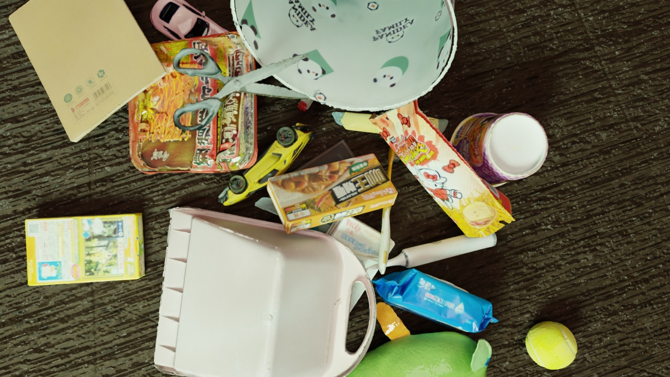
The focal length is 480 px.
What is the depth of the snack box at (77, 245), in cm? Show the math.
Edges: (26, 252), (144, 246)
Actual size parallel to the image plane ~ 15.5 cm
Size in the image = sqrt((144 - 26)**2 + (252 - 246)**2) = 118 px
Distance from the camera = focal length * actual size / size in the image = 480 * 15.5 / 118 = 63.1 cm
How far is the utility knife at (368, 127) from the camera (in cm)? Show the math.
Edges: (334, 120), (446, 128)
Actual size parallel to the image plane ~ 15.7 cm
Size in the image = sqrt((446 - 334)**2 + (128 - 120)**2) = 112 px
Distance from the camera = focal length * actual size / size in the image = 480 * 15.7 / 112 = 67.3 cm
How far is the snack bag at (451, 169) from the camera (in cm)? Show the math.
Edges: (391, 110), (499, 230)
Actual size parallel to the image plane ~ 20.9 cm
Size in the image = sqrt((499 - 391)**2 + (230 - 110)**2) = 161 px
Distance from the camera = focal length * actual size / size in the image = 480 * 20.9 / 161 = 62.3 cm
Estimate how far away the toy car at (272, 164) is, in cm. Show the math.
Edges: (306, 125), (225, 206)
Actual size parallel to the image plane ~ 15.1 cm
Size in the image = sqrt((306 - 225)**2 + (206 - 125)**2) = 115 px
Distance from the camera = focal length * actual size / size in the image = 480 * 15.1 / 115 = 63.0 cm
